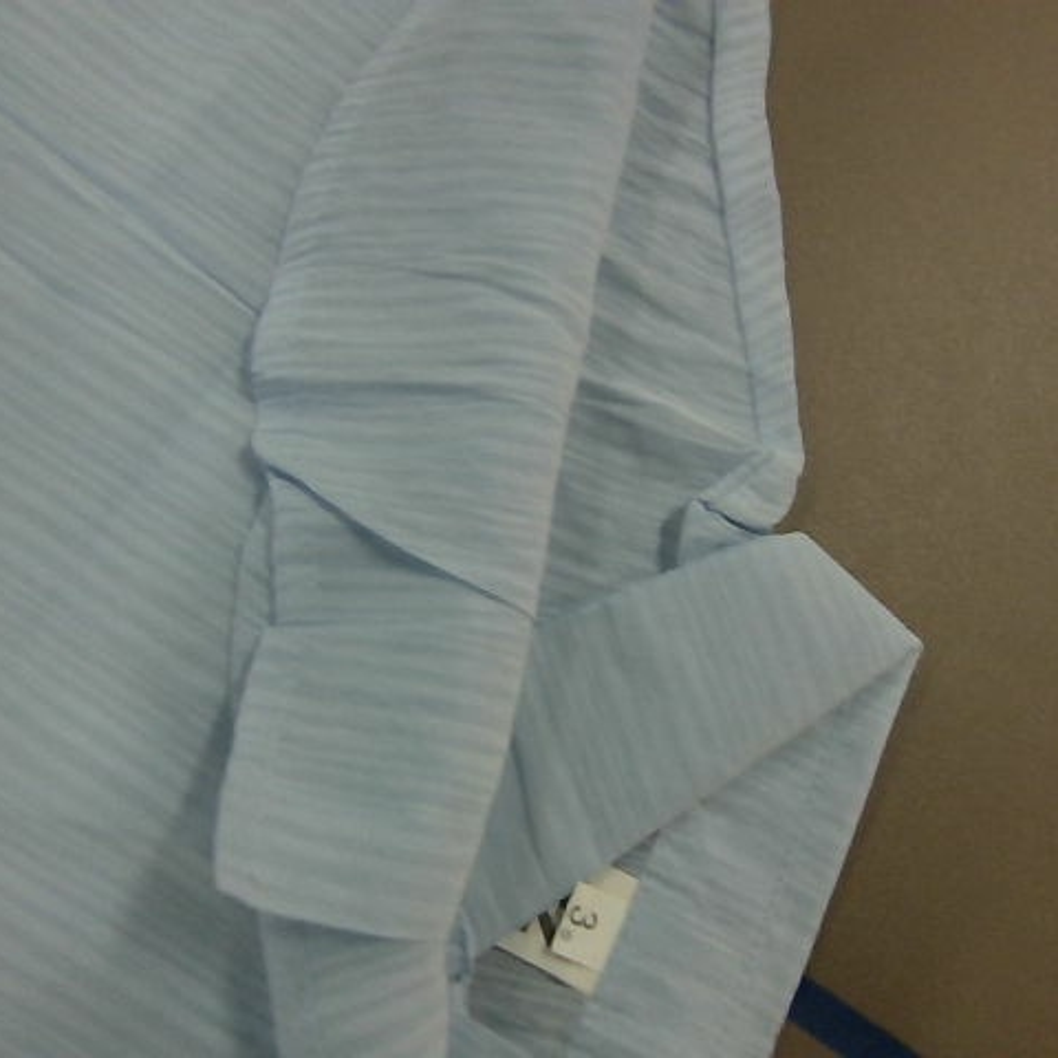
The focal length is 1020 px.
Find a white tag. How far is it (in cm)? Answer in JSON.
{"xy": [583, 931], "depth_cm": 21.4}
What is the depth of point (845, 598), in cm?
23.1
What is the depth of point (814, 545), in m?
0.235
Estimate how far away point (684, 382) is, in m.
0.243
